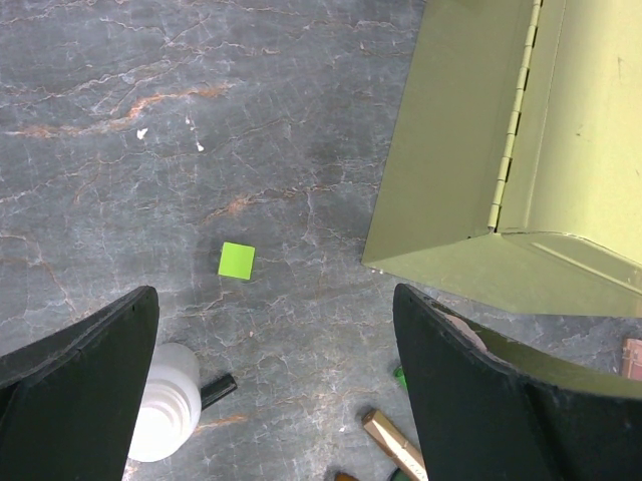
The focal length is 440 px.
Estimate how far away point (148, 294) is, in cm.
13.8
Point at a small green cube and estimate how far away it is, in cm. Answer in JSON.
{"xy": [239, 255], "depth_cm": 32.7}
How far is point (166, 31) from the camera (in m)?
0.366
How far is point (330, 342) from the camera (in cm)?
35.6
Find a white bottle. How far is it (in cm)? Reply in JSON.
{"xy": [171, 406], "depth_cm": 18.9}
